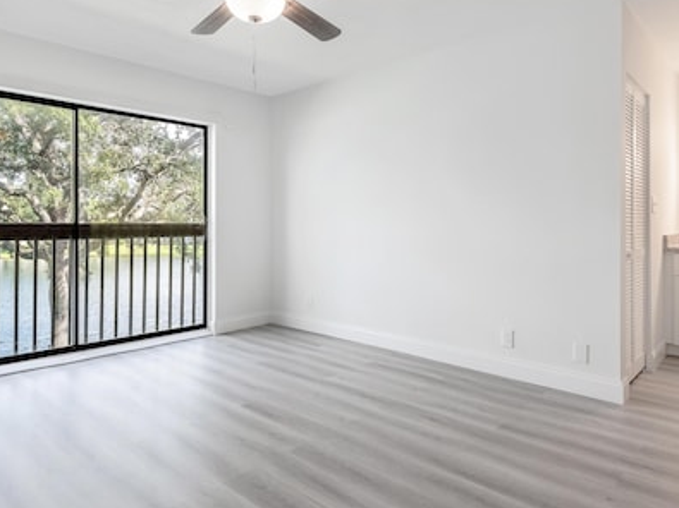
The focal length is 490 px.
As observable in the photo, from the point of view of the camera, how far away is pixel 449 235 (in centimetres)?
383

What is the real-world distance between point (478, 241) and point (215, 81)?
9.59 feet

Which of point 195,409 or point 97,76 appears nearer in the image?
point 195,409

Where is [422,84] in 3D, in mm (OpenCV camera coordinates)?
(673, -1386, 3891)

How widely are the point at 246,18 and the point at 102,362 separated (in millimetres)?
2946

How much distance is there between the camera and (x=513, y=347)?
3.51m

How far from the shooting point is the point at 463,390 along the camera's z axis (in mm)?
3260

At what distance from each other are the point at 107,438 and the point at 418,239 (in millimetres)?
2582

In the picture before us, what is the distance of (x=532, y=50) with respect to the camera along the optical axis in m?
3.26

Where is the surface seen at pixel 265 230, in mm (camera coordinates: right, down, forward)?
(-800, -268, 5300)

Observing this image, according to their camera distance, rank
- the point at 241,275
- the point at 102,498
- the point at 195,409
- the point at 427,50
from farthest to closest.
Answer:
the point at 241,275 → the point at 427,50 → the point at 195,409 → the point at 102,498

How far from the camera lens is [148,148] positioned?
4509 mm

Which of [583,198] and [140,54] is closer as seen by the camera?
[583,198]

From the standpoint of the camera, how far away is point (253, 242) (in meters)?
5.18

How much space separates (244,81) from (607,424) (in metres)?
4.01

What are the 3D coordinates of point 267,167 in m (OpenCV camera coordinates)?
(-0.78, -0.96, 5.27)

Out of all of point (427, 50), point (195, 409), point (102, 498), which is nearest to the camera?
point (102, 498)

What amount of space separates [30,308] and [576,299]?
416 centimetres

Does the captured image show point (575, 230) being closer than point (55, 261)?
Yes

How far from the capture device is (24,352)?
386 cm

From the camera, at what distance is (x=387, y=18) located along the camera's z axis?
3.20 metres

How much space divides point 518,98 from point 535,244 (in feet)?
3.37

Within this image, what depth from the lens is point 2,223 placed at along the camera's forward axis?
12.0 feet
